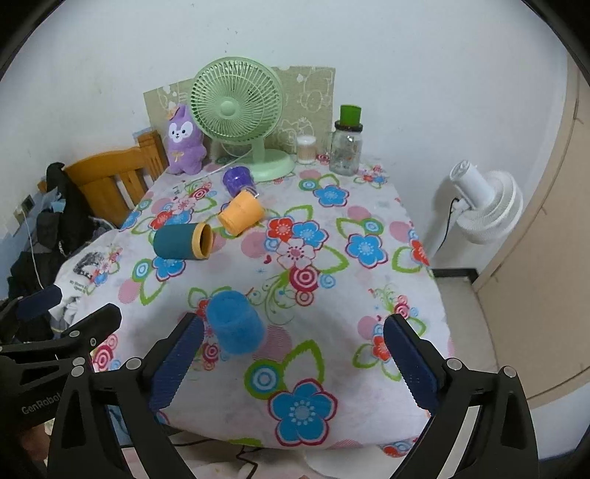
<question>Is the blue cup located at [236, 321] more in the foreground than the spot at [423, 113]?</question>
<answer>yes</answer>
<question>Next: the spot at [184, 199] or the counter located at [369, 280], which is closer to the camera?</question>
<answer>Going with the counter located at [369, 280].</answer>
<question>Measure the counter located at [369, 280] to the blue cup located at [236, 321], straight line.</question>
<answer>About 22.9 centimetres.</answer>
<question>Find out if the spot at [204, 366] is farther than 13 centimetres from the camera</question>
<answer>yes</answer>
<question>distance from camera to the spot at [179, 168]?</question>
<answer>Roughly 60.8 centimetres.</answer>
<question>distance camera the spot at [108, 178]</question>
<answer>67.7 centimetres.</answer>
